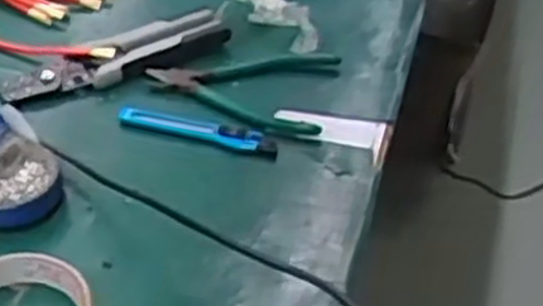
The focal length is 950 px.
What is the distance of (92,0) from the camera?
841 mm

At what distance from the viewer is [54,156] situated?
66.7 cm

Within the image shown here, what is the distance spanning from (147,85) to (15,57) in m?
0.124

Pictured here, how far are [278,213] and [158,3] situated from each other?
0.279 meters

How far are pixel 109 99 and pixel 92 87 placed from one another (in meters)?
0.018

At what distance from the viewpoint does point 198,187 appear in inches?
25.84

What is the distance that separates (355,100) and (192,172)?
157 millimetres

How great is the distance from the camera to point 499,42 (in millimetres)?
1594

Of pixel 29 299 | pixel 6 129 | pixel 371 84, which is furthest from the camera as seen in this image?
pixel 371 84

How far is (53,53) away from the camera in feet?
2.538

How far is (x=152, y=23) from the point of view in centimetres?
79.4

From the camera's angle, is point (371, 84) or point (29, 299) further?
point (371, 84)

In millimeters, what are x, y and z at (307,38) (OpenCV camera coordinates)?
(30, -97, 814)

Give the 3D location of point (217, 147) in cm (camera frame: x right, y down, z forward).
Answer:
(-4.0, -0.4, 70.0)

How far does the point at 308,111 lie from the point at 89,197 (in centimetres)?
18.7

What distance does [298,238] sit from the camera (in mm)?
634

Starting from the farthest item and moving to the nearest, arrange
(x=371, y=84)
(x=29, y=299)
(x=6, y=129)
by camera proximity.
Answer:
(x=371, y=84) → (x=6, y=129) → (x=29, y=299)

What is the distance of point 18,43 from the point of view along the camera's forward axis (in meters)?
0.786

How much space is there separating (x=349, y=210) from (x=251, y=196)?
2.58 inches

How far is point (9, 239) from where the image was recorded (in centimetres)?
61.6

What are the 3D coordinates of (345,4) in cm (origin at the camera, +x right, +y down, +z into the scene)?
(6.5, -13.3, 86.5)

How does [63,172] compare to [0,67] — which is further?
[0,67]

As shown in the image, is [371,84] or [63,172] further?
[371,84]
